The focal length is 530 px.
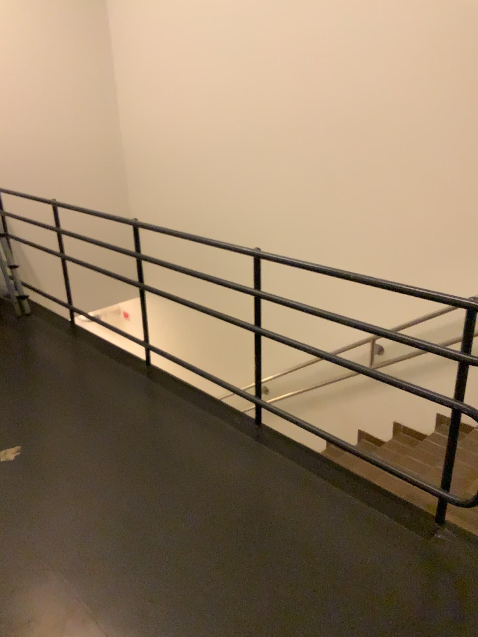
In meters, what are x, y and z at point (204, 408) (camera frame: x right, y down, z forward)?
(-0.18, 0.50, 2.78)

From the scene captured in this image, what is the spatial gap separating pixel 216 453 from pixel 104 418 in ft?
2.16

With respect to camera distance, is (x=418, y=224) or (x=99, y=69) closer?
(x=418, y=224)

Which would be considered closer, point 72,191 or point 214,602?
point 214,602

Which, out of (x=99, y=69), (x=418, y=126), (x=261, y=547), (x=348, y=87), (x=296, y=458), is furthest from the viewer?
(x=99, y=69)

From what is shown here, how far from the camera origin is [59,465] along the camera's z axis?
2.37 meters

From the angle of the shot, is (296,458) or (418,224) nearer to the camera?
(296,458)

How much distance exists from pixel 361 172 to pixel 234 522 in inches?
83.9

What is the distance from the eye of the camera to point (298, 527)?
1979 mm

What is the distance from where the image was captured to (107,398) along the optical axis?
9.51 feet

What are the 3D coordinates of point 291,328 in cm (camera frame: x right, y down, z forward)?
(39, 12, 386)

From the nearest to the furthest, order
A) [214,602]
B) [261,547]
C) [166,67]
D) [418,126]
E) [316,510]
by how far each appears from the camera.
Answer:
1. [214,602]
2. [261,547]
3. [316,510]
4. [418,126]
5. [166,67]

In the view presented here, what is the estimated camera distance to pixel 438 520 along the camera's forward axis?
1968 mm

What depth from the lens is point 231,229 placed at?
4.12m

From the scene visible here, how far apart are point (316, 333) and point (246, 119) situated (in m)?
1.57

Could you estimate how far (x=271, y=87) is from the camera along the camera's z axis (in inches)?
137

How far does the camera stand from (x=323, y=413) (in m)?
4.02

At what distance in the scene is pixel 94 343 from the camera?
356 centimetres

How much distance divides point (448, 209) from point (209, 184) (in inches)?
77.0

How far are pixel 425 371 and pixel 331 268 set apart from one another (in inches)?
57.8

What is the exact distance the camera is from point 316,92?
3242 mm

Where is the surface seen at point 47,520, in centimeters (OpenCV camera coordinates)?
(-73, 80, 205)

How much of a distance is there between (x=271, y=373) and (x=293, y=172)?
1.59 m
